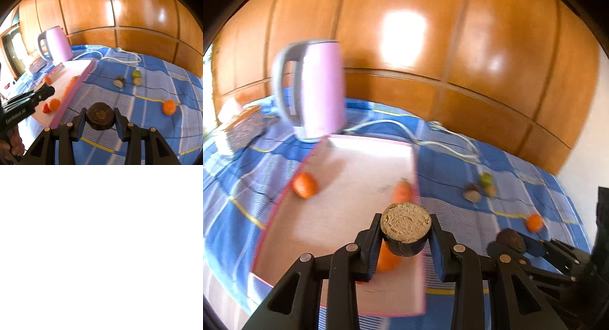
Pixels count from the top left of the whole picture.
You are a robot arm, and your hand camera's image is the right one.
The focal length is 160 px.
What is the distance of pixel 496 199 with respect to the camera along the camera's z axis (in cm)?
29.4

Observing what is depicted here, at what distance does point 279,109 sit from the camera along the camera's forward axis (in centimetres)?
20.0

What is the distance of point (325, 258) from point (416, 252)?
6.0 centimetres

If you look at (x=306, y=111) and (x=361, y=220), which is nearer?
(x=361, y=220)

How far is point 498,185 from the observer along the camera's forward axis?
1.076ft

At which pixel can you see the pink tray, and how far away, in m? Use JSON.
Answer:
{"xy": [355, 183], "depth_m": 0.244}

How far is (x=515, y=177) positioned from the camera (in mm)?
373

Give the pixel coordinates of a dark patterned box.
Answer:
[245, 127]

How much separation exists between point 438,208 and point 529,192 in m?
0.32

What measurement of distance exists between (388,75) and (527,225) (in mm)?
540

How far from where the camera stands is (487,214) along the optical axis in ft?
0.83

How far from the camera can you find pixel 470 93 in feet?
1.35

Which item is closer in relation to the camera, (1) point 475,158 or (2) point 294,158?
(2) point 294,158

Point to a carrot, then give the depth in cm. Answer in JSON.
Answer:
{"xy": [403, 192], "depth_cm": 21.1}

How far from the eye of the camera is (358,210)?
207 mm

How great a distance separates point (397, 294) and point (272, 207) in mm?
212

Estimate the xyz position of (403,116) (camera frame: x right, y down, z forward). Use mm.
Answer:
(-2, -188, 462)

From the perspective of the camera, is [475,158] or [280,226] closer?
[280,226]

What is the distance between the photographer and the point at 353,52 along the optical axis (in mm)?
353

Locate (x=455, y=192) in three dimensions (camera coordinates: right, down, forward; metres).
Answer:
(0.096, 0.030, 0.282)
